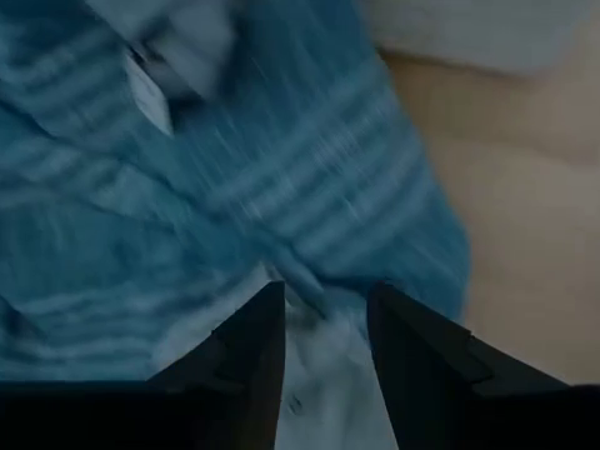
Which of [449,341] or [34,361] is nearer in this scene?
[449,341]

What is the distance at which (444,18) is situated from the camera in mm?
247

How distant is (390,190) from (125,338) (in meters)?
0.195

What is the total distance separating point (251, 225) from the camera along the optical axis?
216 mm

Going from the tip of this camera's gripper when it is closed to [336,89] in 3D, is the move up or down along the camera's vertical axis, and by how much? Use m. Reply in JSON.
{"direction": "up", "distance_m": 0.083}

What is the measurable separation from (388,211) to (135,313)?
0.170 m

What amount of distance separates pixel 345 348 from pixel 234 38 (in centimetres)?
16.4

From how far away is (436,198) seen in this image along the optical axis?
0.203 m

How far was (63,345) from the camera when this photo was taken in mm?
269

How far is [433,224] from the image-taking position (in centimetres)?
20.0

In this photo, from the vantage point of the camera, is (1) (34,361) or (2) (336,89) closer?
(2) (336,89)

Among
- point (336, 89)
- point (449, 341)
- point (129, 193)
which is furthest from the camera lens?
point (129, 193)

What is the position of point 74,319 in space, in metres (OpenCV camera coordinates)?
(-0.148, 0.062, 0.259)

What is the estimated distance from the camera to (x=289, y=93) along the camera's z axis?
199mm

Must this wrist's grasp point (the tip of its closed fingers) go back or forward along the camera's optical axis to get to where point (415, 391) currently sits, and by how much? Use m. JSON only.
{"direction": "back", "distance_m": 0.035}

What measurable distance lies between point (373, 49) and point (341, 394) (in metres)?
0.174

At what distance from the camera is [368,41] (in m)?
0.192

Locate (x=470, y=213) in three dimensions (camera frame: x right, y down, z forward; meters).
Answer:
(0.110, -0.008, 0.264)

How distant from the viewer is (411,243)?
0.201m

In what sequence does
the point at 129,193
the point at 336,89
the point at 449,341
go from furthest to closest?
the point at 129,193
the point at 336,89
the point at 449,341

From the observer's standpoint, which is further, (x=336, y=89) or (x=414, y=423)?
(x=336, y=89)

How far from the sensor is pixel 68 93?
0.724 ft

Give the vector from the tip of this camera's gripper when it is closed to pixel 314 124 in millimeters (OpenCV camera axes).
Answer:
(0, -68, 89)

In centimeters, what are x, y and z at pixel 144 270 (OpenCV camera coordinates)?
(-9.6, 2.8, 24.6)

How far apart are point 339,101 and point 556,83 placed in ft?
0.577

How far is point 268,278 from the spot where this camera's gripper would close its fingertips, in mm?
103

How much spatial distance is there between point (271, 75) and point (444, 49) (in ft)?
0.466
